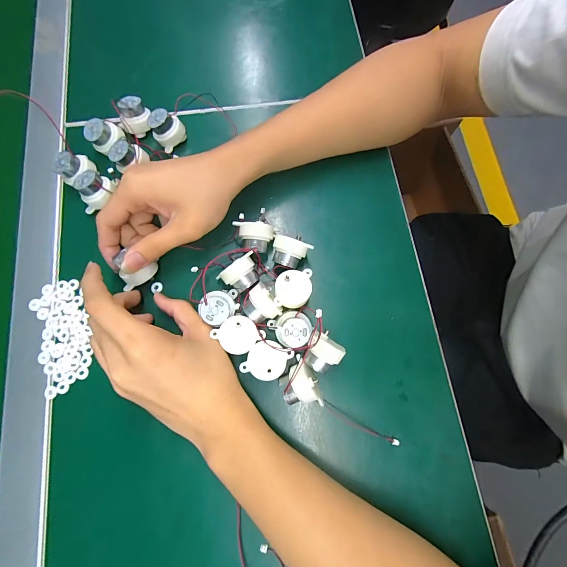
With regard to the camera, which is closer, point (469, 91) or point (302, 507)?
point (302, 507)

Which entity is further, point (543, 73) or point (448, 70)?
point (448, 70)

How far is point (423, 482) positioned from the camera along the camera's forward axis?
0.814ft

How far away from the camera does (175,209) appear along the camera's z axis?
0.254m

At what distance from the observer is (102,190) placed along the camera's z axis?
0.289 m

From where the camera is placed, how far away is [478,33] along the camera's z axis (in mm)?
278

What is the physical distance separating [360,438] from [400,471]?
40 mm

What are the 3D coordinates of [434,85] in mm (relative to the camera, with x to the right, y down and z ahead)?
(142, -187, 287)

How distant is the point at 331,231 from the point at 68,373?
27.5cm

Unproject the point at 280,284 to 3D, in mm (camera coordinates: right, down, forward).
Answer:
(-2, 1, 260)

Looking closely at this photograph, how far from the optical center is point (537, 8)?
0.225 metres

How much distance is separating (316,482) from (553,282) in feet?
0.955

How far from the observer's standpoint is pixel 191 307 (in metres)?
0.268

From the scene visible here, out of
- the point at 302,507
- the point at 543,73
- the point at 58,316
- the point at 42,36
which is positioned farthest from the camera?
the point at 42,36

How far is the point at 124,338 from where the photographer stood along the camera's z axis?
20.0cm

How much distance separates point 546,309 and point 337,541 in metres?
0.297

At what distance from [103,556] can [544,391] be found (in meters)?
0.463

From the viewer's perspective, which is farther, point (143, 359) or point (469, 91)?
point (469, 91)

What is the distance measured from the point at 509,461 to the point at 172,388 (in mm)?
479

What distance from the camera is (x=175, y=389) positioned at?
0.698ft

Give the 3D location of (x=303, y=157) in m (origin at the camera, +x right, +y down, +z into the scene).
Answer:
(0.020, -0.125, 0.302)

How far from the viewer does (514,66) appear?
239 millimetres

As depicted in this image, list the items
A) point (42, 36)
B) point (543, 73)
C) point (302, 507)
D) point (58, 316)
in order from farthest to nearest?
1. point (42, 36)
2. point (58, 316)
3. point (543, 73)
4. point (302, 507)
